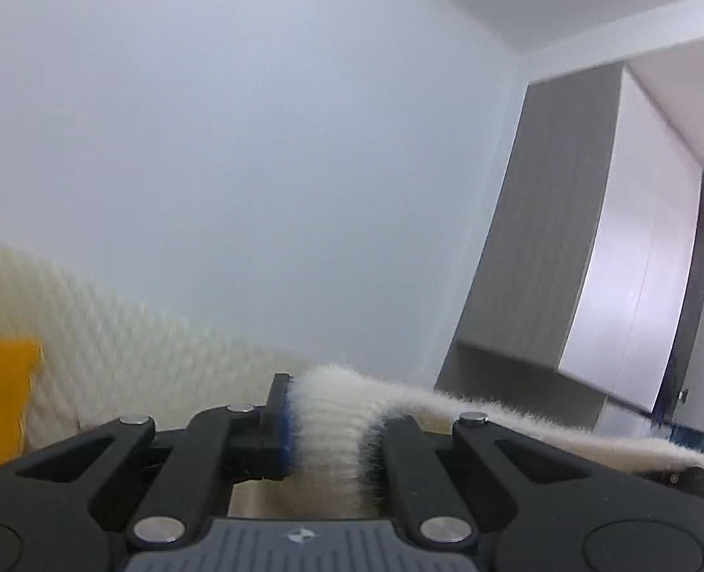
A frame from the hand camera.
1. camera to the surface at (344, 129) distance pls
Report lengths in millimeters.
1612
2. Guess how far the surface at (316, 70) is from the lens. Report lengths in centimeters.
154.8
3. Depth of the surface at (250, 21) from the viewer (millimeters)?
1425
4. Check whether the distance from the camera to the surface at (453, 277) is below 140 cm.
nope
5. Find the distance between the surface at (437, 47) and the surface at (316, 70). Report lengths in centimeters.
55.1
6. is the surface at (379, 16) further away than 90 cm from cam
yep
